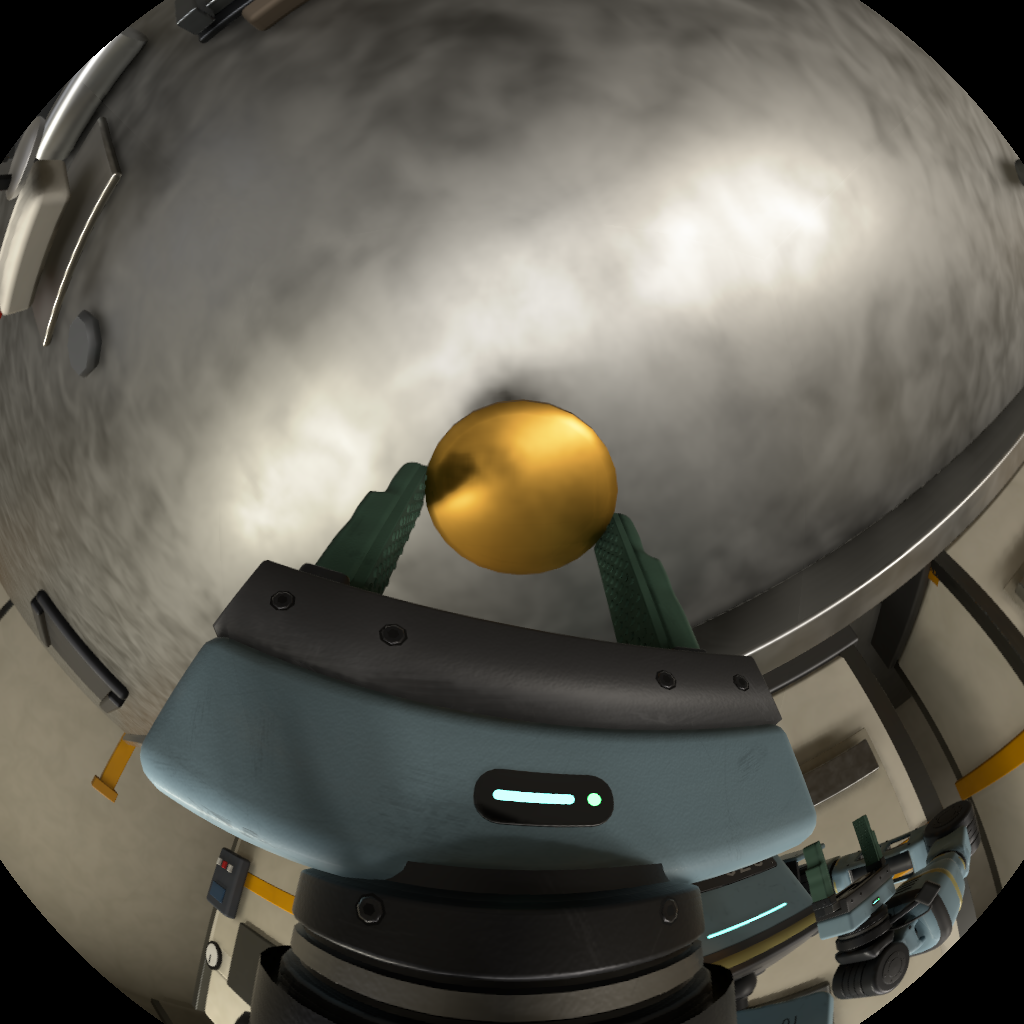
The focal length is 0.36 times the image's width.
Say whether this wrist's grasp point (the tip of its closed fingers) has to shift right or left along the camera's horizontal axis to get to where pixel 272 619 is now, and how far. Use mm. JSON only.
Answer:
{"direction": "left", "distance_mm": 41}

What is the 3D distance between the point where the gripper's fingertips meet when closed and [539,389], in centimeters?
7.6

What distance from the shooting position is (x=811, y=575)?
234 mm

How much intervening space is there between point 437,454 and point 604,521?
0.070 meters

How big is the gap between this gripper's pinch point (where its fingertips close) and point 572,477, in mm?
29

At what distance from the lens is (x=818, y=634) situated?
21.9 cm

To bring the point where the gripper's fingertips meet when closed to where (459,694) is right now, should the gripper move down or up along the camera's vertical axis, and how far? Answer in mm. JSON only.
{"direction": "down", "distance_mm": 28}

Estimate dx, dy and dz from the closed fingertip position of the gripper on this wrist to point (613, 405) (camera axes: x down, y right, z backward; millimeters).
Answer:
(-57, 54, -41)

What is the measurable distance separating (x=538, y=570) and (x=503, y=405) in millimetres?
71

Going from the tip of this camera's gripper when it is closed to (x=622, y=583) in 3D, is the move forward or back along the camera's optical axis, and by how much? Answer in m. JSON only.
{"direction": "back", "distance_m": 0.031}

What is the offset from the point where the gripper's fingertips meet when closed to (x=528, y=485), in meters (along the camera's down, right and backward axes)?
(-0.009, 0.005, 0.014)

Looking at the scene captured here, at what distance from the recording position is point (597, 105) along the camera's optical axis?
10.7cm

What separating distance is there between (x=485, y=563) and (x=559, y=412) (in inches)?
2.76

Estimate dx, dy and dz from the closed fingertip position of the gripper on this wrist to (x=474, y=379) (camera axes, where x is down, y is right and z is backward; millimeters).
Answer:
(-69, -22, -36)

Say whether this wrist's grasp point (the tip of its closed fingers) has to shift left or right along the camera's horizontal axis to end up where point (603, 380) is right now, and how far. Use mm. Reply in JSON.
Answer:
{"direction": "right", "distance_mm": 47}

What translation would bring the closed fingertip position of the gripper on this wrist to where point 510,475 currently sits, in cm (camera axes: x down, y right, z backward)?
(-1.2, -0.2, 1.6)

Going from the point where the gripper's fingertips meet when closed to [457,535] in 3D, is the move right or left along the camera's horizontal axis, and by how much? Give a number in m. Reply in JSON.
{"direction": "left", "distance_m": 0.024}

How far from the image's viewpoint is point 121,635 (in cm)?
37.4

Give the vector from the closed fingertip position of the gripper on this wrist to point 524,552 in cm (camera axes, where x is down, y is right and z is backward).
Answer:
(1.8, 0.4, -0.1)

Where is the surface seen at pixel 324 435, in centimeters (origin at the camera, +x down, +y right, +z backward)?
(-4.7, -11.5, -20.5)
